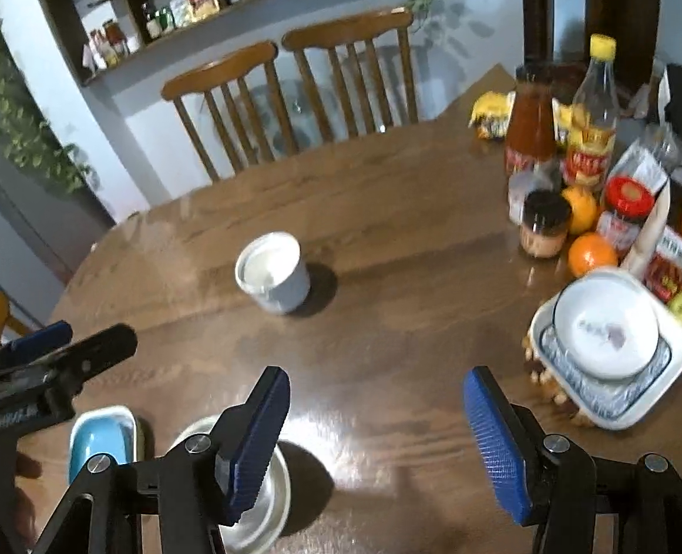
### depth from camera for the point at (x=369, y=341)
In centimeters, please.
39.2

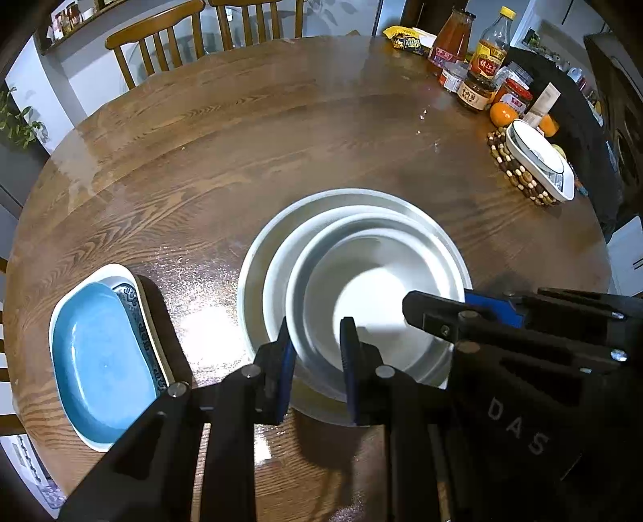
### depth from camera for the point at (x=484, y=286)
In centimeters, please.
20.3

